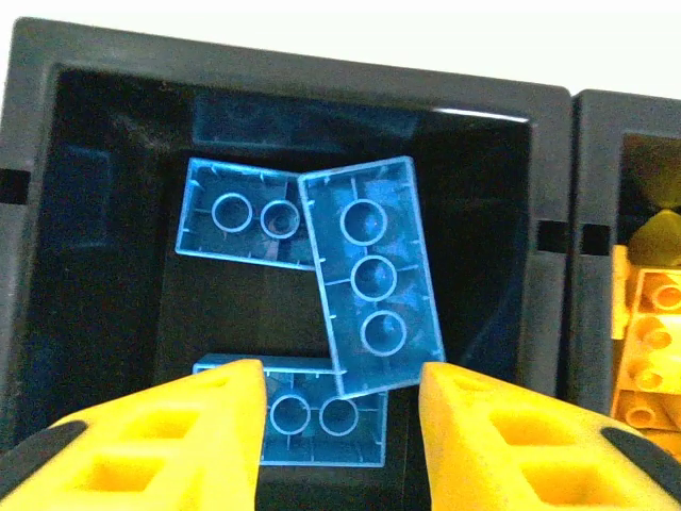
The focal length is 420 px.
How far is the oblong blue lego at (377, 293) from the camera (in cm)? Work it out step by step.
Actual size ≈ 6.3 cm
Endpoints: (354, 166), (394, 388)
Size in the image = √((394 − 354)² + (388 − 166)²) = 226 px
Depth = focal length × actual size / size in the image = 420 × 6.3 / 226 = 11.7 cm
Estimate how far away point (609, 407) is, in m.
0.089
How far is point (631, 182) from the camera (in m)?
0.129
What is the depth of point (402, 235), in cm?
12.0
